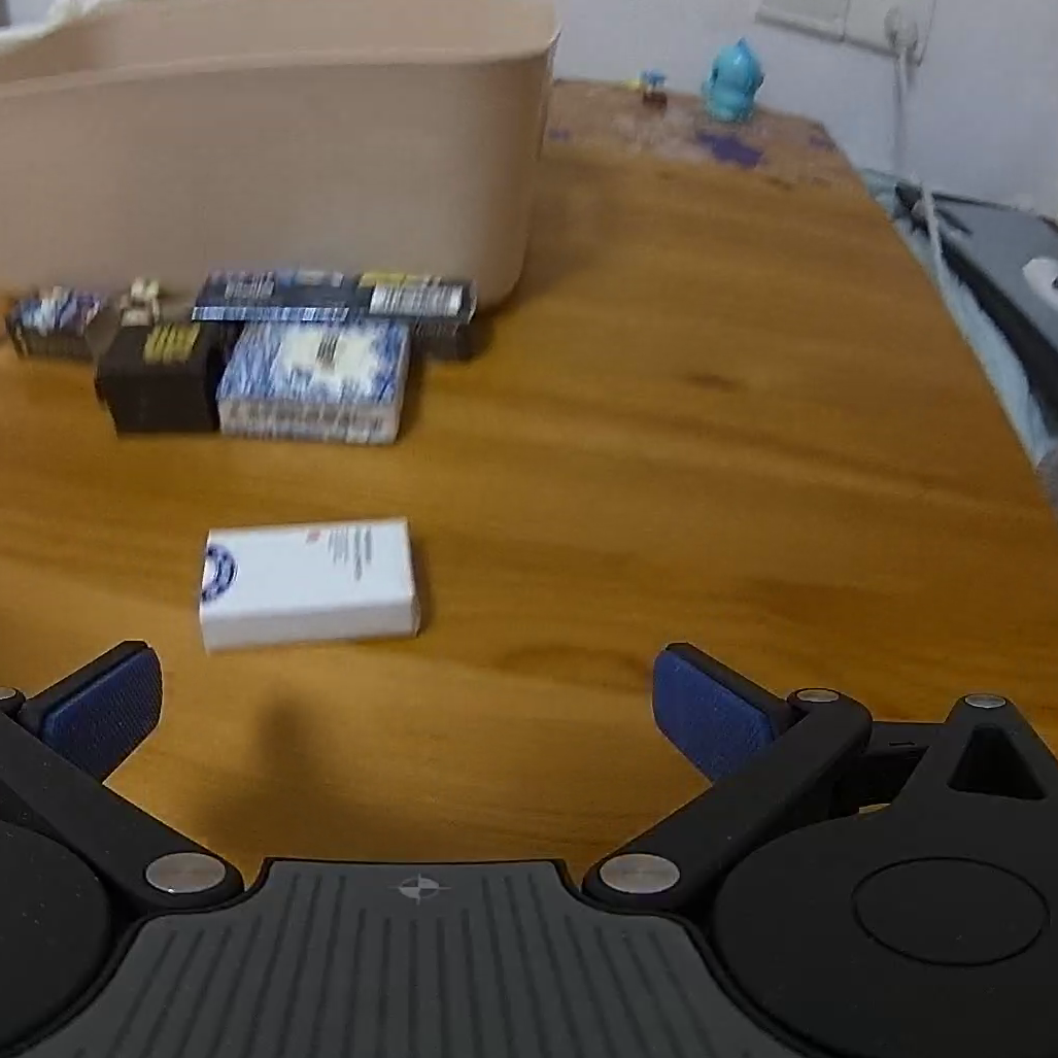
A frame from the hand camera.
grip width for the white box at (281, 583) (centimeters):
3
the white box at (281, 583) tip-to-tip length (centimeters):
6
the beige plastic bin at (173, 141) depth value (centimeters):
27
